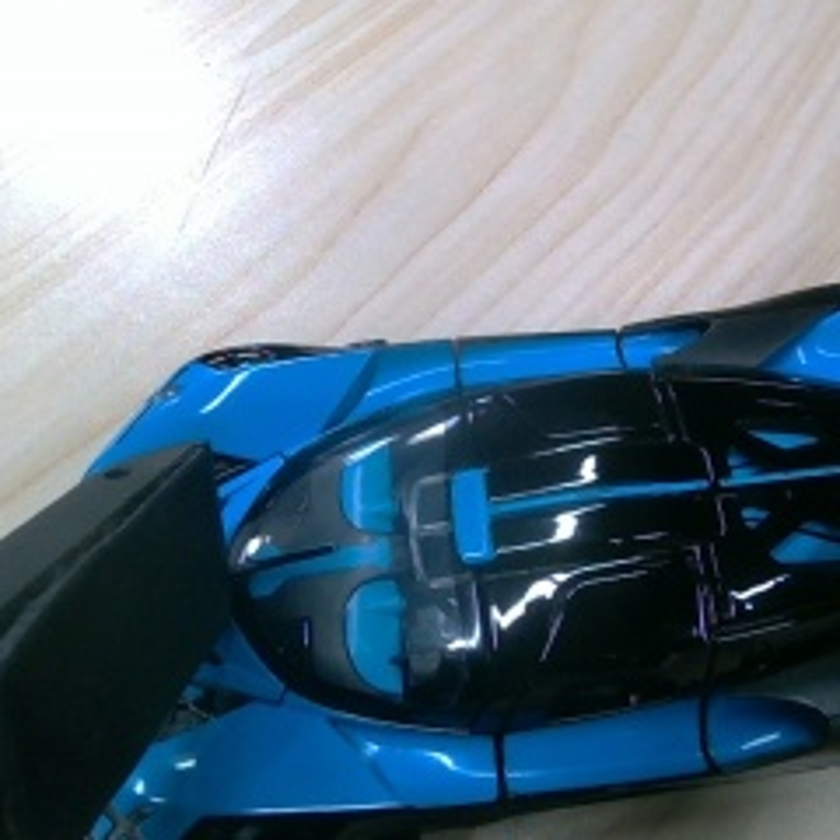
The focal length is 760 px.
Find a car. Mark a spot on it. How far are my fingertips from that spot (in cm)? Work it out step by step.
Where the fingertips would meet: pixel (587, 464), depth ≈ 11.2 cm
Car: pixel (596, 540), depth ≈ 8.7 cm
Forward = object depth - fingertip depth = 8.7 - 11.2 = -2.5 cm
Right of the fingertips ≈ -0.1 cm
Down from the fingertips ≈ 0.7 cm
Distance = √(forward² + right² + down²) = √((-2.5)² + (-0.1)² + 0.7²) = 2.6 cm
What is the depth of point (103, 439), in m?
0.129
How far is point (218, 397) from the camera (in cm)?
10.5
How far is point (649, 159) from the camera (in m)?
0.162
